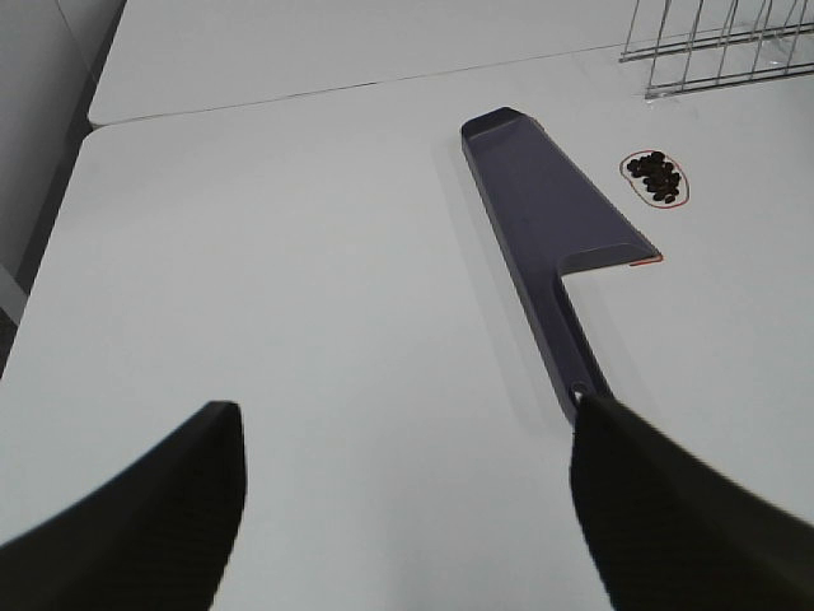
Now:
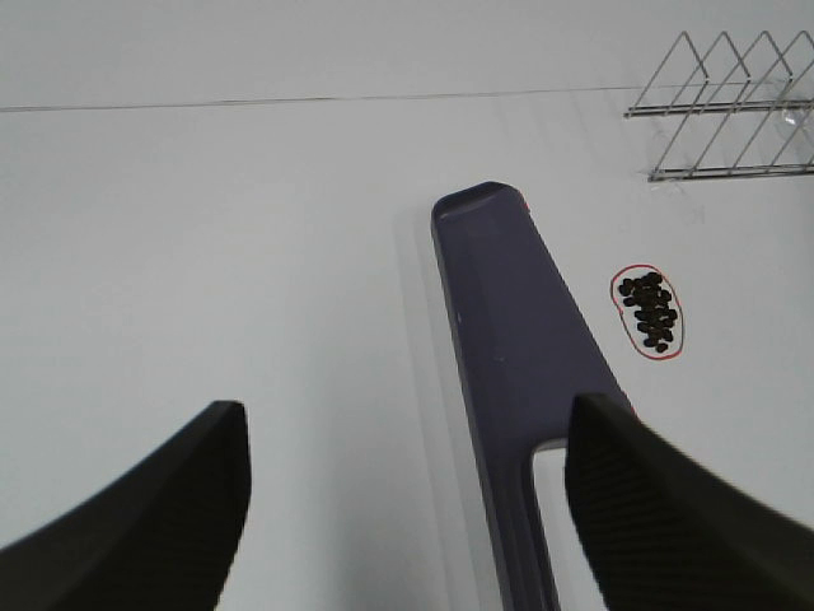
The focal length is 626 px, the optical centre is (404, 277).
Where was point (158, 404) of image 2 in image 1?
[254, 269]
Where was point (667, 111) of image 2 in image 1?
[656, 52]
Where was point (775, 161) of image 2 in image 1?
[754, 68]
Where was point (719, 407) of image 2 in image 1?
[729, 234]
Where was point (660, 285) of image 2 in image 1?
[664, 160]
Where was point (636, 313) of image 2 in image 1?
[644, 181]
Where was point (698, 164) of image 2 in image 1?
[685, 79]
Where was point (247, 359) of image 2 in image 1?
[320, 238]
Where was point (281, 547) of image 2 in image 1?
[356, 347]
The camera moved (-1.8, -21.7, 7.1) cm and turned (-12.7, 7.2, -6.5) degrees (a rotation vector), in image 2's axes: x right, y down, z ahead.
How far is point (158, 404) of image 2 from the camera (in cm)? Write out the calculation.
Same point in image 1: (254, 269)
Lens distortion: small
With the camera's turn undone = (254, 269) rotated by (12.7, -7.2, 6.5) degrees = (172, 101)
Disparity in y = 101 − 404 = -303 px
Pixels from centre = 101 − 277 = -176 px
Depth = (focal length × move down − pixels from centre × move ahead) ÷ disparity = (626 × (-21.7) − (-176) × 7.1) ÷ (-303) = (-13584.2 − (-1249.6)) ÷ (-303) = -12334.6 ÷ (-303) = 40.7 cm
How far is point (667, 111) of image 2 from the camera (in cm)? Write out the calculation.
Same point in image 1: (656, 52)
Lens distortion: small
With the camera's turn undone = (656, 52) rotated by (12.7, -7.2, 6.5) degrees = (623, -77)
Disparity in y = -77 − 111 = -188 px
Pixels from centre = -77 − 277 = -354 px
Depth = (focal length × move down − pixels from centre × move ahead) ÷ disparity = (626 × (-21.7) − (-354) × 7.1) ÷ (-188) = (-13584.2 − (-2513.4)) ÷ (-188) = -11070.8 ÷ (-188) = 58.9 cm
